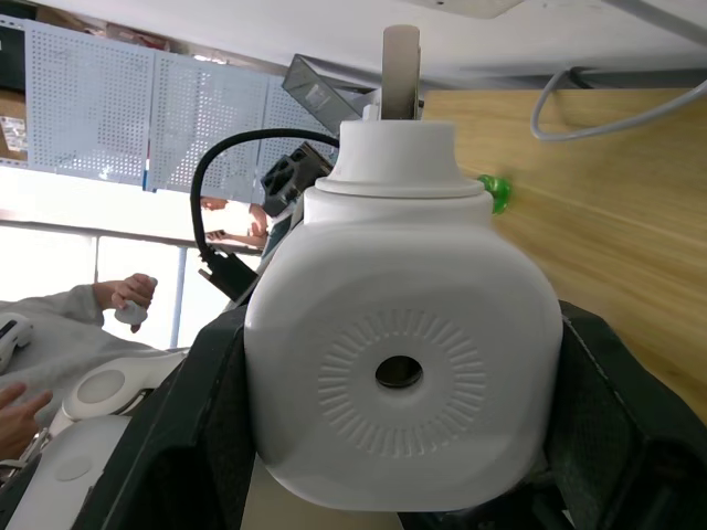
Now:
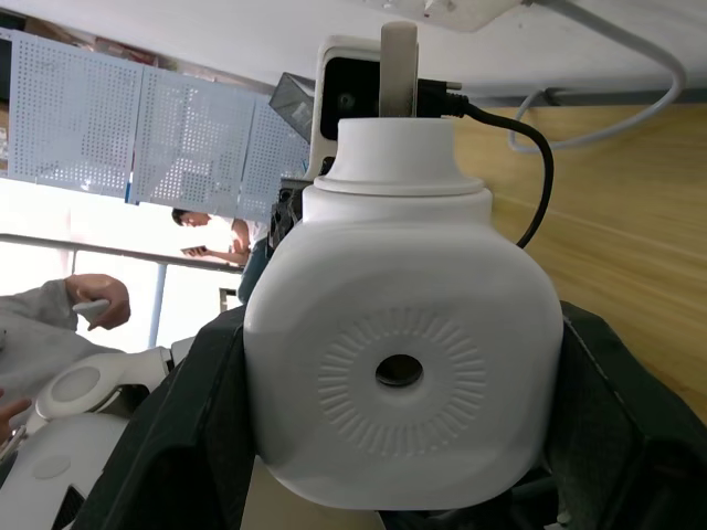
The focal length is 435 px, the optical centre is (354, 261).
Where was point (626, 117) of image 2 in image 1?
[661, 101]
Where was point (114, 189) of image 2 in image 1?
[131, 177]
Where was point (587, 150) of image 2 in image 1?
[616, 137]
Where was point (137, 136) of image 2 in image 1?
[152, 123]
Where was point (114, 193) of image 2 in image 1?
[132, 181]
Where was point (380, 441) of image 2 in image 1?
moved
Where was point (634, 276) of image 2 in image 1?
[667, 274]
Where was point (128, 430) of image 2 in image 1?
on the gripper
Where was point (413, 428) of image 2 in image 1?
moved
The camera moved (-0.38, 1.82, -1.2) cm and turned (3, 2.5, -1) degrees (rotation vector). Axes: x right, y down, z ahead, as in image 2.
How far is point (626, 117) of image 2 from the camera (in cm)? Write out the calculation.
Match in image 1: (661, 101)
Lens distortion: small
With the camera's turn undone = (661, 101) rotated by (-3, -2.5, 1) degrees = (631, 136)
Disparity in y = 136 - 117 = 19 px
Pixels from centre = 136 - 261 = -125 px
Depth = (focal length * move down - pixels from centre * move ahead) / disparity = (435 * 1.82 - (-125) * (-1.2)) / 19 = (791.7 - 150) / 19 = 641.7 / 19 = 33.8 cm
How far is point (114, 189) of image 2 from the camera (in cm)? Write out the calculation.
Match in image 1: (131, 177)
Lens distortion: small
With the camera's turn undone = (131, 177) rotated by (-3, -2.5, 1) degrees = (110, 195)
Disparity in y = 195 - 189 = 6 px, too small to triangulate
Depth by eye ≈ 132.6 cm
